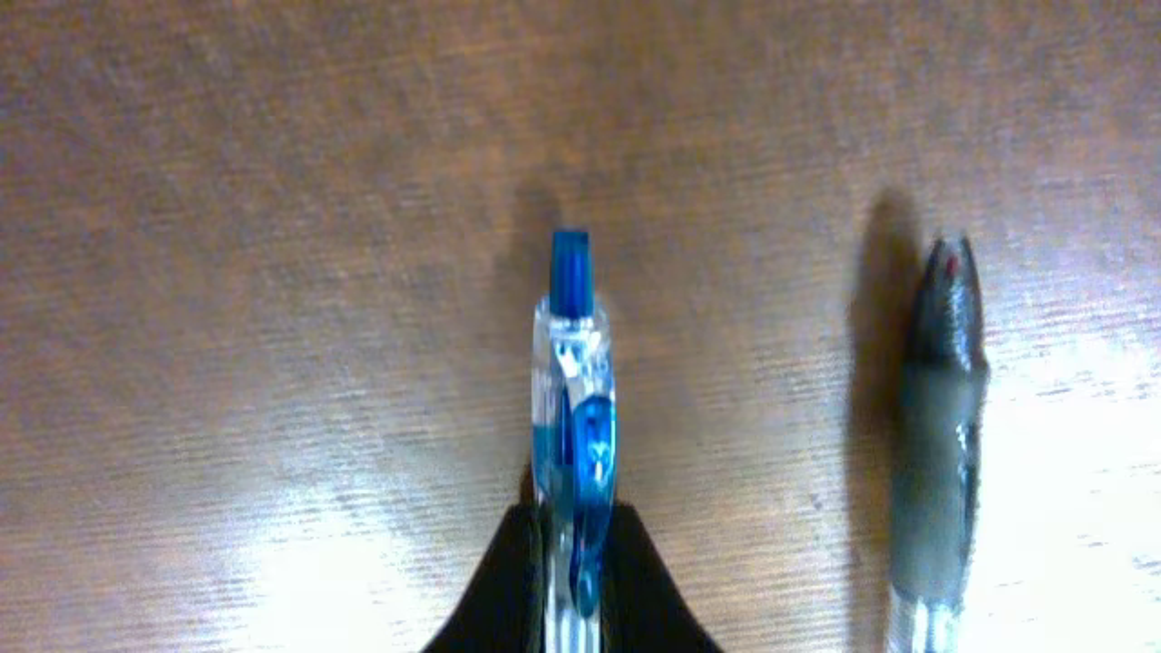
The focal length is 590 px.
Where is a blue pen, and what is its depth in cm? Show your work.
Pixel: (574, 398)
Endpoints: (534, 441), (615, 441)
Span in the image = 615 - 534 = 81 px
Actual span ~ 1.2 cm
Distance from the camera = focal length * actual span / span in the image = 590 * 1.2 / 81 = 8.7 cm
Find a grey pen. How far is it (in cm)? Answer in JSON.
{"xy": [946, 365], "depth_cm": 8.0}
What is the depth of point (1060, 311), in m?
0.087
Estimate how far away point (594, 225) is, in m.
0.083
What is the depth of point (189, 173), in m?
0.081
